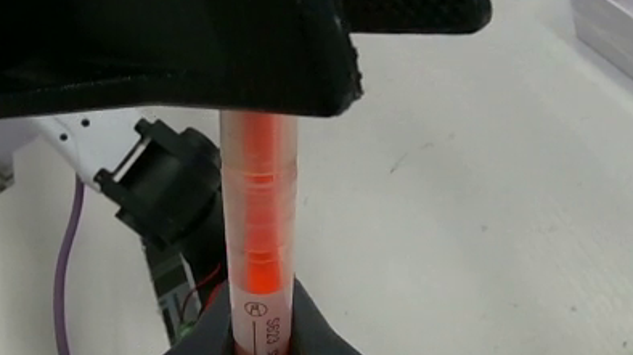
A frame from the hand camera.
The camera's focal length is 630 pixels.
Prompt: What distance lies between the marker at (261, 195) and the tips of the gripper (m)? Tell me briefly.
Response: The marker at (261, 195) is located 0.070 metres from the end effector's fingertips.

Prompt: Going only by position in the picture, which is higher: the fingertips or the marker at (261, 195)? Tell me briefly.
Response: The marker at (261, 195) is higher in the picture.

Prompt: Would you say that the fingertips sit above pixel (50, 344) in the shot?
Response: Yes.

